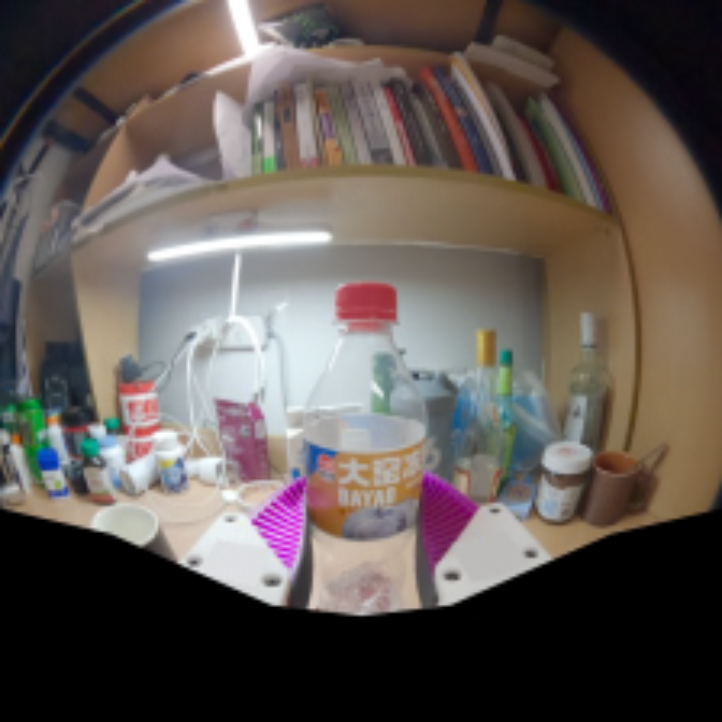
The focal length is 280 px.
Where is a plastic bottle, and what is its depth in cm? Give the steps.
Location: (365, 420)
Opposite edges: (307, 410), (423, 410)
Span in the image = 423 − 307 = 116 px
Actual span ≈ 4.4 cm
Distance from the camera = focal length × actual span / span in the image = 280 × 4.4 / 116 = 10.6 cm
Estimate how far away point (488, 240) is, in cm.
46.9
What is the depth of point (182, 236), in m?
0.387
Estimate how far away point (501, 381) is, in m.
0.396
